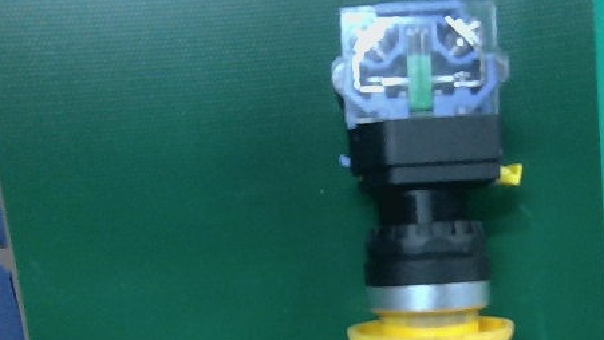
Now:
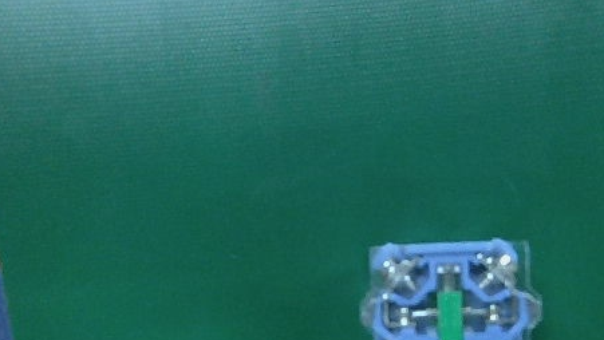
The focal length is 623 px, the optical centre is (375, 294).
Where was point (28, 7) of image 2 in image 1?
[40, 10]
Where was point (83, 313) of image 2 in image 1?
[95, 302]
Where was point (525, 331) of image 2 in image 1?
moved
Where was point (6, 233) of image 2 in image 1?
[20, 226]
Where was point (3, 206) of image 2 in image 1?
[17, 201]
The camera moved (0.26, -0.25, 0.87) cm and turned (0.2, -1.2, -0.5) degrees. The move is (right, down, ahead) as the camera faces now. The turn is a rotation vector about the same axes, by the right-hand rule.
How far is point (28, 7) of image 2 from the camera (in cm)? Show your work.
Match in image 1: (40, 10)
Lens distortion: small
With the camera's turn undone = (40, 10) rotated by (-0.2, 1.2, 0.5) degrees = (60, 13)
Parallax in x = 60 - 28 = 32 px
Pixels from centre = 60 - 375 = -315 px
Depth = (focal length · move right - pixels from centre · move ahead) / parallax = (623 · 0.26 - (-315) · 0.87) / 32 = (161.98 - (-274.05)) / 32 = 436.03 / 32 = 13.6 cm
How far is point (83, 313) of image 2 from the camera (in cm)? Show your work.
Match in image 1: (95, 302)
Lens distortion: small
With the camera's turn undone = (95, 302) rotated by (-0.2, 1.2, 0.5) degrees = (110, 302)
Parallax in x = 110 - 83 = 27 px
Pixels from centre = 110 - 375 = -265 px
Depth = (focal length · move right - pixels from centre · move ahead) / parallax = (623 · 0.26 - (-265) · 0.87) / 27 = (161.98 - (-230.55)) / 27 = 392.53 / 27 = 14.5 cm
